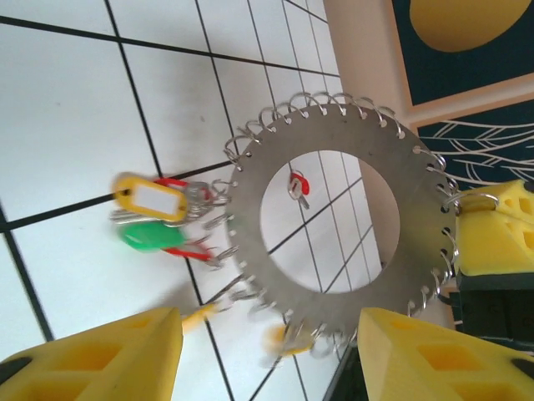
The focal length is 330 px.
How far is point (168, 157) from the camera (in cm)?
24.6
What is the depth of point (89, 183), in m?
0.19
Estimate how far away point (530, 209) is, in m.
0.17
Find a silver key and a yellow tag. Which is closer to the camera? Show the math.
Silver key: at (295, 185), depth ≈ 40.3 cm
Yellow tag: at (138, 195), depth ≈ 21.6 cm
Depths: 21.6 < 40.3
Closer to the camera: yellow tag
